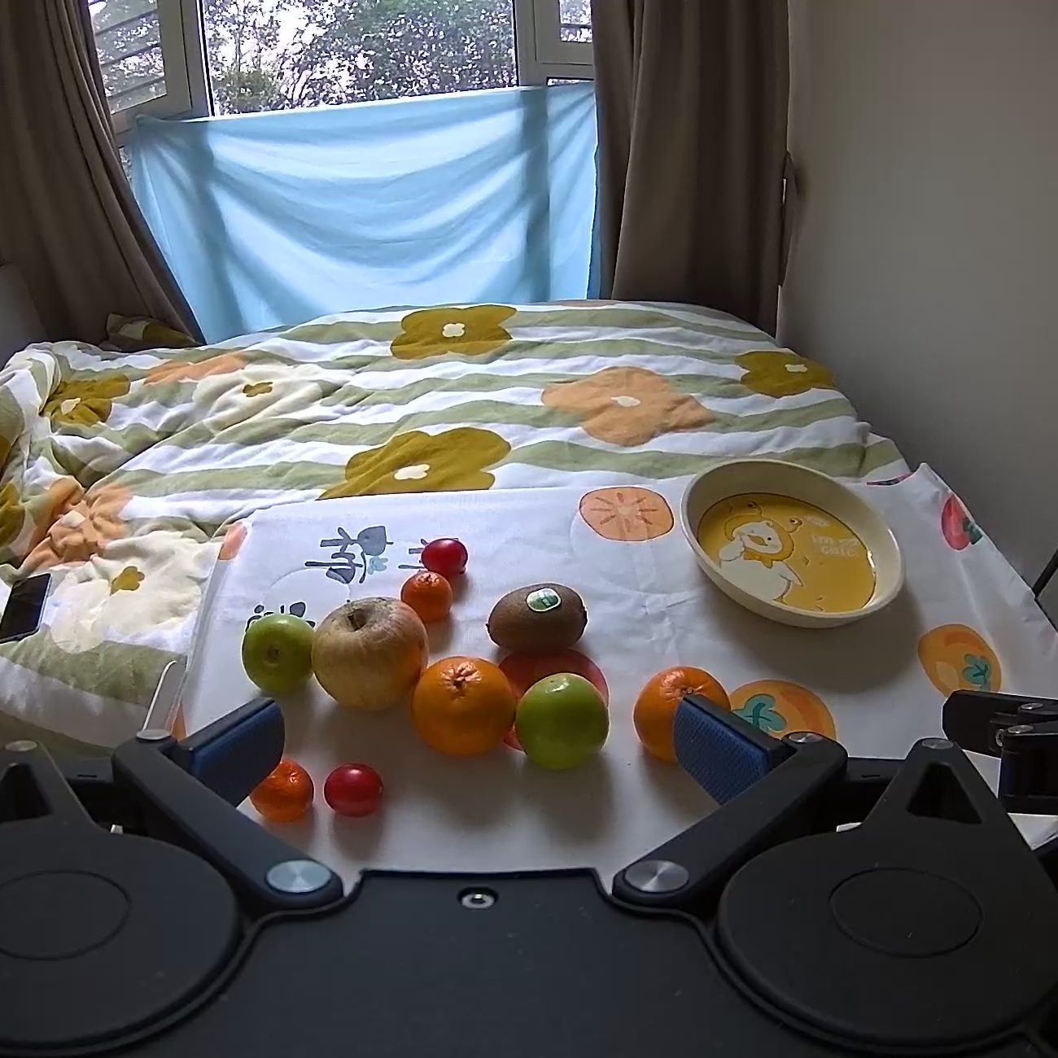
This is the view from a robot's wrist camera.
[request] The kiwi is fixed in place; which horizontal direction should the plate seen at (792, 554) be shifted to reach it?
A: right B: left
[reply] B
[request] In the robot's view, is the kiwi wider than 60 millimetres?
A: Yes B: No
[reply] B
